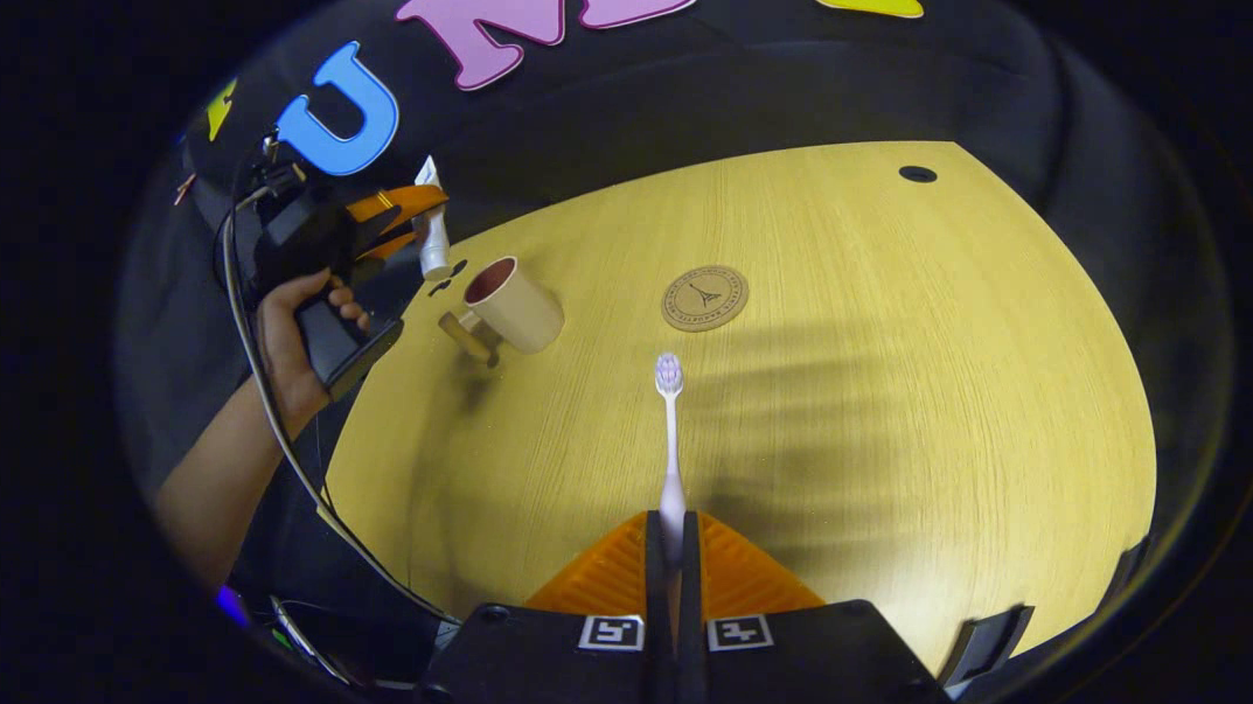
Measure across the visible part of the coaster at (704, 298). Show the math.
Physical span ≈ 9.1 cm
Opposite edges: (662, 313), (746, 285)
Span in the image = √((746 − 662)² + (313 − 285)²) = 89 px
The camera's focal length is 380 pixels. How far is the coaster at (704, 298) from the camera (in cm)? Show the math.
Distance from the camera = focal length × physical span / span in the image = 380 × 9.1 / 89 = 38.9 cm
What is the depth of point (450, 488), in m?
0.350
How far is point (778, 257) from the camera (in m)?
0.368
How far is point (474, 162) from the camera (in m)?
0.517
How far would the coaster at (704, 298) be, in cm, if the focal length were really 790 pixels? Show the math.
Distance from the camera = focal length × physical span / span in the image = 790 × 9.1 / 89 = 80.8 cm
